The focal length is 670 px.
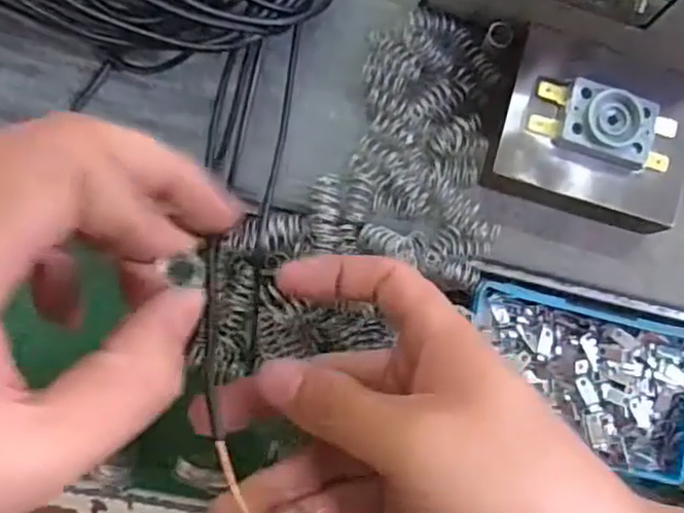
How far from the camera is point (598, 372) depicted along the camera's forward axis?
0.963ft

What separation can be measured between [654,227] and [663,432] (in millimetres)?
99

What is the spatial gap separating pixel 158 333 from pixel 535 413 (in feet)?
0.35

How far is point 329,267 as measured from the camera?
9.75 inches

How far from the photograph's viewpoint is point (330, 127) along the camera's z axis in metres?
0.29

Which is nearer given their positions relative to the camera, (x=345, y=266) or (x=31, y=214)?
(x=31, y=214)

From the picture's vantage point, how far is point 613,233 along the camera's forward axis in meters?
0.28

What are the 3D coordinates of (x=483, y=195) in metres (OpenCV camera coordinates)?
(0.062, -0.026, 0.284)

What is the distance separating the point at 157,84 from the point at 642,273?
0.22 metres

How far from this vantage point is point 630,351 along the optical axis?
29.1cm

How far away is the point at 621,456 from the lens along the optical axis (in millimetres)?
285

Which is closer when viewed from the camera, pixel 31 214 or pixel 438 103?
pixel 31 214

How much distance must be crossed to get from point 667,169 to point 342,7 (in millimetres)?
154

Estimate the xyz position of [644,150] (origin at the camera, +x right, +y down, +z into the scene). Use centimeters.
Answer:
(12.2, -4.3, 25.3)

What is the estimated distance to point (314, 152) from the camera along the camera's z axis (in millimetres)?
284

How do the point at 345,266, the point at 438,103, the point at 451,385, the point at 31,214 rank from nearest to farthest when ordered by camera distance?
1. the point at 31,214
2. the point at 451,385
3. the point at 345,266
4. the point at 438,103

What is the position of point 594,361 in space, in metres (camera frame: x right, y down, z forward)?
(0.116, 0.049, 0.294)

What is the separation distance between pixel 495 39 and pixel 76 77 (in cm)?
16.7

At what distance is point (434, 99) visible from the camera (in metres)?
0.28

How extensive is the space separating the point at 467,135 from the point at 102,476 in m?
0.20

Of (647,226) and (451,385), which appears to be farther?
(647,226)

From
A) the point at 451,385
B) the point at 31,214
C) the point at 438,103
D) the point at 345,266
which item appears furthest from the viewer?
the point at 438,103

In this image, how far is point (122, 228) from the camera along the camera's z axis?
172 millimetres
